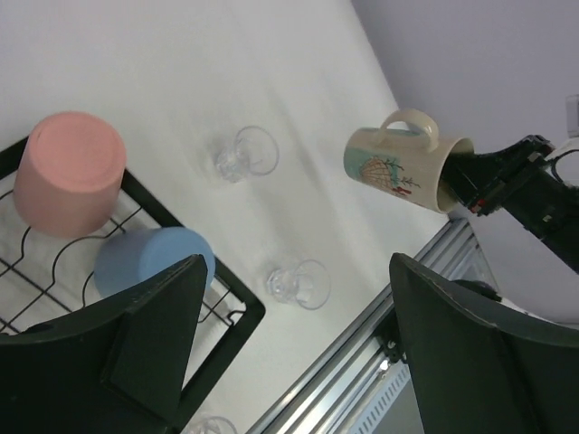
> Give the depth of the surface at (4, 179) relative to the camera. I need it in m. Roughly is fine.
0.33 m.
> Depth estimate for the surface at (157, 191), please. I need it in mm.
427 mm.
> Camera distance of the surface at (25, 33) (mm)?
376 mm.
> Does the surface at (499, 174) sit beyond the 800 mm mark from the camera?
No.
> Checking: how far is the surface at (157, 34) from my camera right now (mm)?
464 mm.
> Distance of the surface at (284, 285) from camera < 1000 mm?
Yes.
